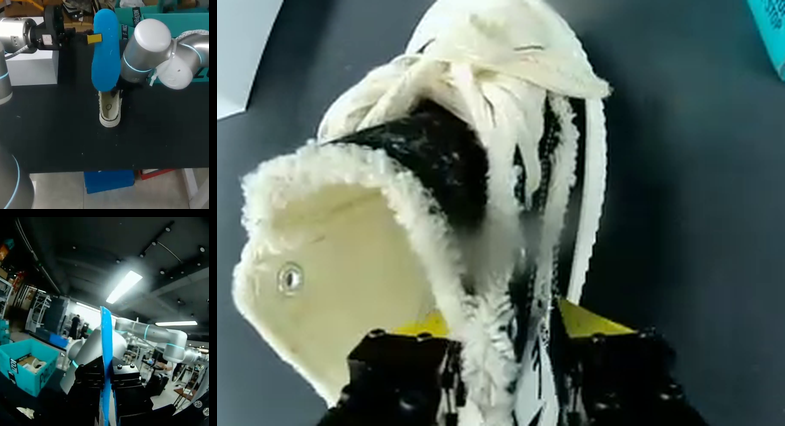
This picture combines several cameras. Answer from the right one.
the camera and point 680,314 more than 30 centimetres apart?
No.
Point 628,203 vs point 488,37, which is nearer the lens?
Point 488,37.
Point 228,280 — depth?
21.5 centimetres.
Depth ordering question: point 235,16 in front of point 622,87 relative to the camera?
No.
In this picture, how far from the camera is point 709,287?
14.6 centimetres.
